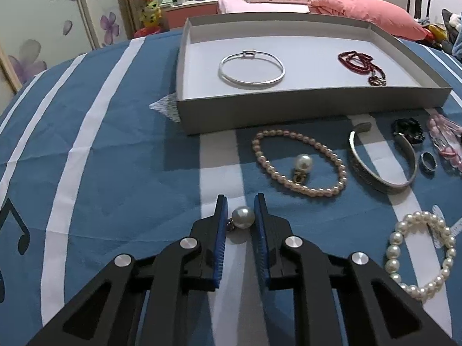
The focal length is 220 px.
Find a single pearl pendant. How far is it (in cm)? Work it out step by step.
Pixel: (242, 217)
Edge pixels: (239, 206), (241, 229)
Apparent size = √((241 − 239)² + (229 − 206)²) = 23 px
Physical size ≈ 1.3 cm
Distance = focal length × physical size / apparent size = 220 × 1.3 / 23 = 12.4 cm
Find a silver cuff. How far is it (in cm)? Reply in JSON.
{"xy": [382, 161], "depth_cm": 14.5}
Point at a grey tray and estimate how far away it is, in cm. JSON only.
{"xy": [312, 105], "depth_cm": 15.7}
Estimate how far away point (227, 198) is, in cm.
13.0
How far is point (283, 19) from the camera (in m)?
0.283
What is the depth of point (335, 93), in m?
0.150
